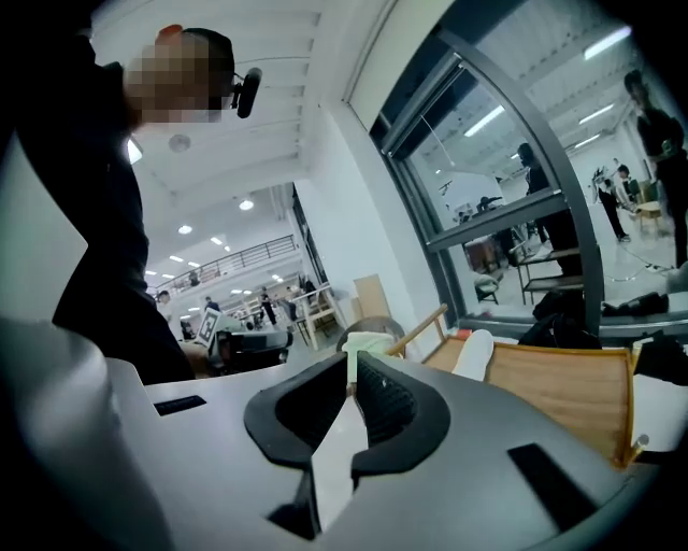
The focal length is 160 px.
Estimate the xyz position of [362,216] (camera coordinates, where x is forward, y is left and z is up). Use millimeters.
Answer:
(1236, -97, 448)

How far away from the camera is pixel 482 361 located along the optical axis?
370 mm

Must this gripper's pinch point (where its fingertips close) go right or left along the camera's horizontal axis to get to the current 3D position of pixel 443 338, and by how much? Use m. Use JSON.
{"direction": "right", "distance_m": 0.403}

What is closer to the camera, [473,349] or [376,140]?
[473,349]

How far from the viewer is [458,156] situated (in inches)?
110.65

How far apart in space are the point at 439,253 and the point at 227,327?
1.281 m

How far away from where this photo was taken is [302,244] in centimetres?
552.6

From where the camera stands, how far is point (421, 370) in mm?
74

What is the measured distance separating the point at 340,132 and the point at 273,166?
4.620 ft

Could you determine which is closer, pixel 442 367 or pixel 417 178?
pixel 442 367

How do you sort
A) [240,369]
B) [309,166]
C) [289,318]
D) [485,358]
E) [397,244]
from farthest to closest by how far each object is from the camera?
[289,318] → [309,166] → [397,244] → [485,358] → [240,369]

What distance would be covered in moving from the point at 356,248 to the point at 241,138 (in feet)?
6.031

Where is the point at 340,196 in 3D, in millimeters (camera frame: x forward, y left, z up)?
(1468, 99, 742)

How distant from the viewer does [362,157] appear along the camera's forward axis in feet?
3.472

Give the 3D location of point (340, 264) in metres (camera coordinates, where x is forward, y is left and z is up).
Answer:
(2.185, 0.139, 0.129)

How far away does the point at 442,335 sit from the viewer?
616 millimetres

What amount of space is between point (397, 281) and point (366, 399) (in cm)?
107.3

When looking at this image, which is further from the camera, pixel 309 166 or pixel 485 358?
pixel 309 166

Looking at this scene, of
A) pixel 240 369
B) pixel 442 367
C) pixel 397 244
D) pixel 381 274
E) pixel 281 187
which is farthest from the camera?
pixel 281 187

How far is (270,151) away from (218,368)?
8.129 feet

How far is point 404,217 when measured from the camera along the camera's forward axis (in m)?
1.093

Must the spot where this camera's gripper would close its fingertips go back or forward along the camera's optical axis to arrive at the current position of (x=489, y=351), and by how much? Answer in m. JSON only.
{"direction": "forward", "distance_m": 0.281}

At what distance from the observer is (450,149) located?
103.09 inches

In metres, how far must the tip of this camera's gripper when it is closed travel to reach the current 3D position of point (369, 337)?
1.168

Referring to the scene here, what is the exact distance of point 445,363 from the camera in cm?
49.3

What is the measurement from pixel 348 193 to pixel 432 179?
0.726 m

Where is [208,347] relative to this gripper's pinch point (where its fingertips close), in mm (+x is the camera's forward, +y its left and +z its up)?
(102, 234, -71)
